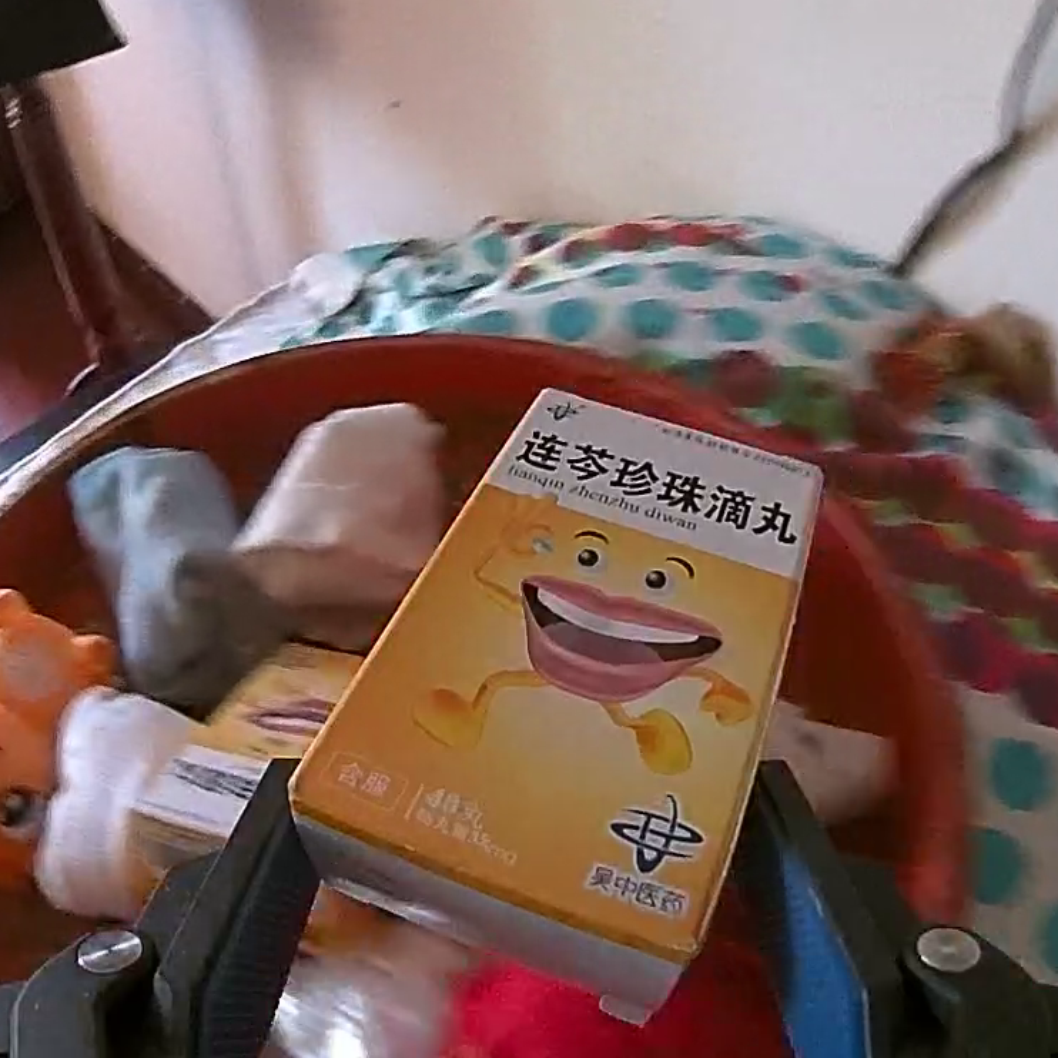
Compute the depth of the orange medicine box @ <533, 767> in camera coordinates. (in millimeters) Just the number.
97
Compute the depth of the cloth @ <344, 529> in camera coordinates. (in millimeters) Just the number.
245
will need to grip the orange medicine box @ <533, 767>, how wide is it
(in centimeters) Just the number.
5
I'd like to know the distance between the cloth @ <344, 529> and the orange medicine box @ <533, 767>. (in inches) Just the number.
6
